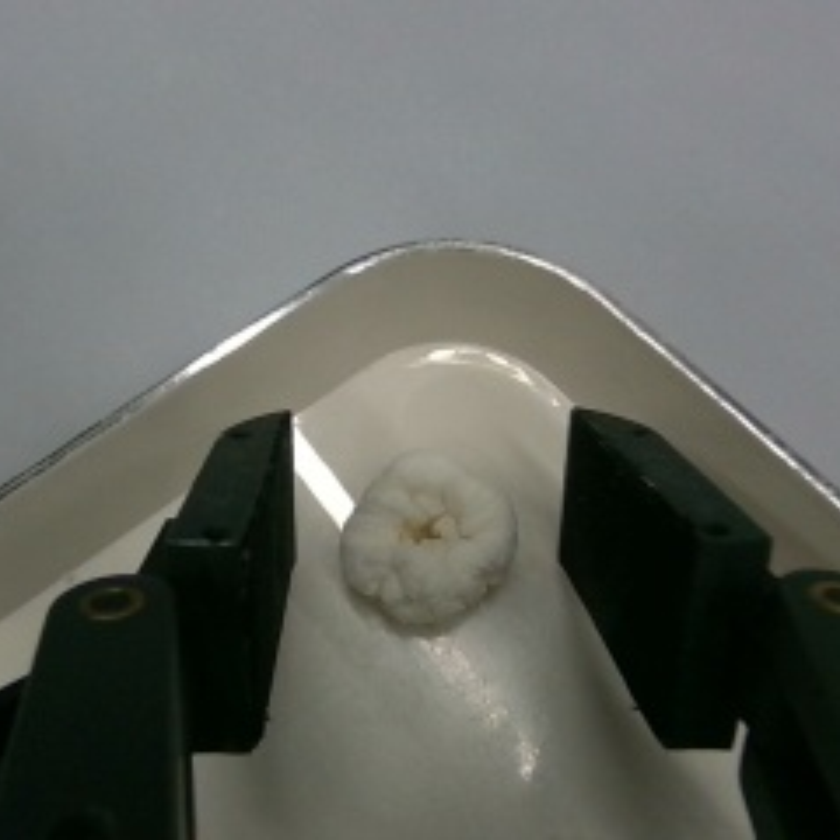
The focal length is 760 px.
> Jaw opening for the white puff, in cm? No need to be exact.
2 centimetres
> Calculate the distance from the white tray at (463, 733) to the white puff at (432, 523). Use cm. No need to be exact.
3 centimetres
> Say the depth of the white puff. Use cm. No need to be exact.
10 centimetres
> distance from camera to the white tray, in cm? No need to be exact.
10 centimetres
